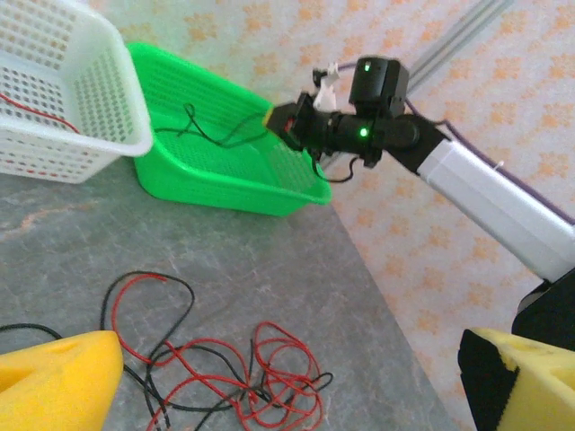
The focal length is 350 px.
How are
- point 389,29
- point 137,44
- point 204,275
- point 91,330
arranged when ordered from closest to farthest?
point 91,330
point 204,275
point 137,44
point 389,29

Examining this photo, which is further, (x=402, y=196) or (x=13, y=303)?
(x=402, y=196)

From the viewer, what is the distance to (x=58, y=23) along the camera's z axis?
0.45 m

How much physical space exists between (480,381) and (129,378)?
0.33 metres

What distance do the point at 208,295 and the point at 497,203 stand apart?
1.161 ft

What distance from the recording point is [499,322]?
0.68 m

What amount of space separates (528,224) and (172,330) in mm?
393

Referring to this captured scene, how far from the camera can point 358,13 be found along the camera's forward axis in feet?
2.12

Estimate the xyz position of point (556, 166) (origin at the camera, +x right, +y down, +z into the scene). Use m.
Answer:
(0.509, -0.093, 0.652)

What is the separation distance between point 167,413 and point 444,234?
0.65m

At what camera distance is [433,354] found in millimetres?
756

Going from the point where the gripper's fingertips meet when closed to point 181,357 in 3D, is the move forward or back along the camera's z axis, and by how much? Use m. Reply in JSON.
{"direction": "forward", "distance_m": 0.267}

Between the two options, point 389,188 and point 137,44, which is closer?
point 137,44

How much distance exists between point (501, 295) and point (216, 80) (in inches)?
26.72

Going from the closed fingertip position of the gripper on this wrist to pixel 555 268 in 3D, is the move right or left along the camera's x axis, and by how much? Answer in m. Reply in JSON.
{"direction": "right", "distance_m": 0.268}

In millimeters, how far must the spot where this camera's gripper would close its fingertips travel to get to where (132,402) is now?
297

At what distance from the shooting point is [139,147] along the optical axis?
0.37 meters

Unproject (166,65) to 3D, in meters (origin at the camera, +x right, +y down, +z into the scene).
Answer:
(-0.186, -0.241, 0.560)

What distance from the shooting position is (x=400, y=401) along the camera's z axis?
0.59 metres

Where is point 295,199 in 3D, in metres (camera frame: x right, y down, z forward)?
(0.020, -0.028, 0.595)

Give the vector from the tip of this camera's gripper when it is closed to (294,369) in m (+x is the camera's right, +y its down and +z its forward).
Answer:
(0.014, 0.172, 0.381)

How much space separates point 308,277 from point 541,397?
57.2cm

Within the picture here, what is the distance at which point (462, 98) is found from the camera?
77.1cm

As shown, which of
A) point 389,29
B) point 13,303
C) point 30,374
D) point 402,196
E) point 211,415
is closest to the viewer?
point 30,374

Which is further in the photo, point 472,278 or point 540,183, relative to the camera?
point 472,278

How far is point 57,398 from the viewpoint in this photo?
7.1cm

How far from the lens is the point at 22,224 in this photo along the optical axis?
0.35m
